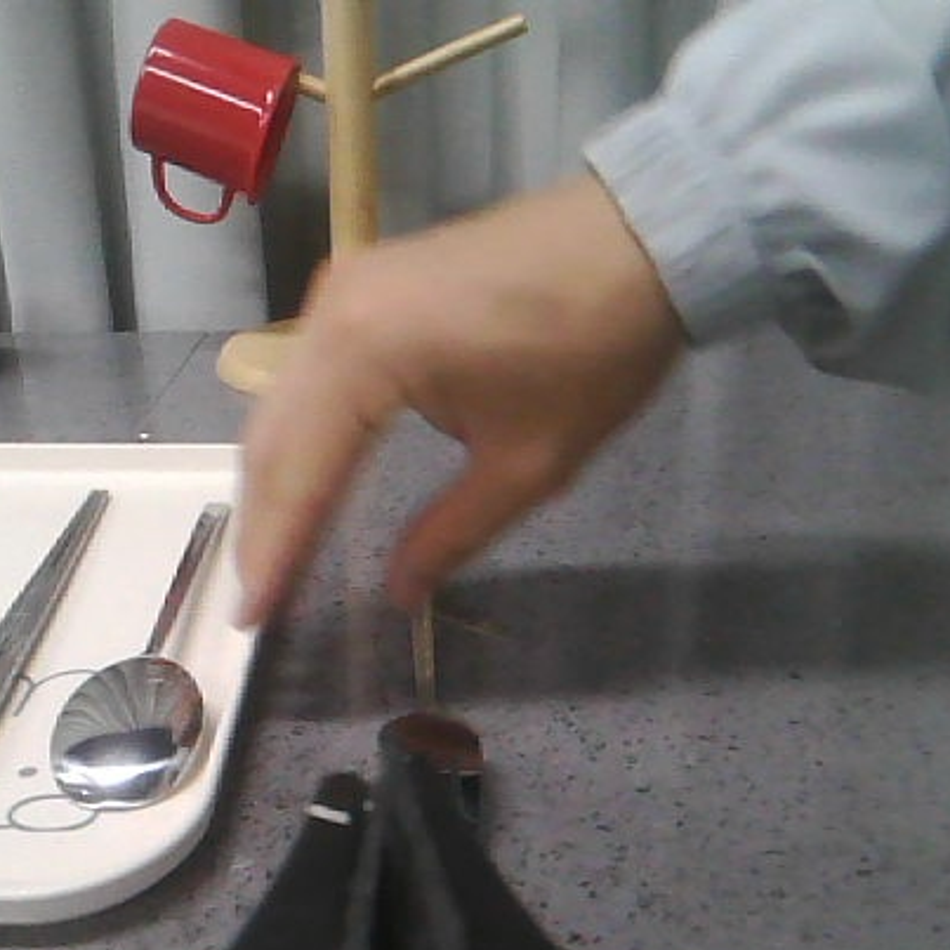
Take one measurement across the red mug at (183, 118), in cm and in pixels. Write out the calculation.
Real size ≈ 7.3 cm
Edge pixels: (132, 101), (278, 150)
Size in the image = sqrt((278 - 132)^2 + (150 - 101)^2) = 154 px
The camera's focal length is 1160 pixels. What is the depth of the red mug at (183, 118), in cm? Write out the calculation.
Depth = focal length * real size / size in the image = 1160 * 7.3 / 154 = 55.0 cm
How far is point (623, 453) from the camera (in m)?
0.487
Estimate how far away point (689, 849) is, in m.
0.253
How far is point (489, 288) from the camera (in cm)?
25.4
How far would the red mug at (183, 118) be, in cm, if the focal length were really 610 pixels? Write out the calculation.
Depth = focal length * real size / size in the image = 610 * 7.3 / 154 = 28.9 cm
